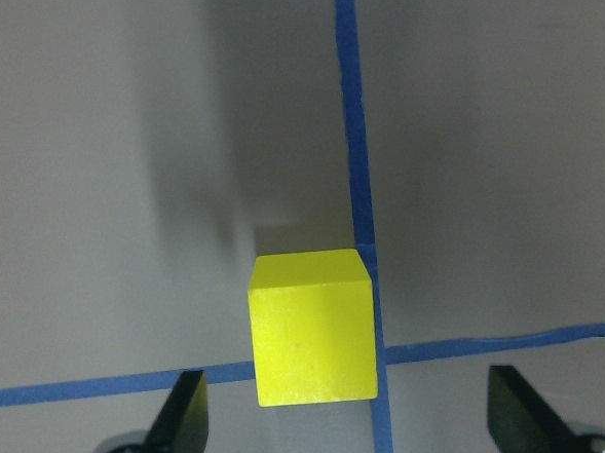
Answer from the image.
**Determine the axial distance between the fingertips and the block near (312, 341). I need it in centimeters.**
3 centimetres

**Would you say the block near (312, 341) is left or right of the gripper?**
left

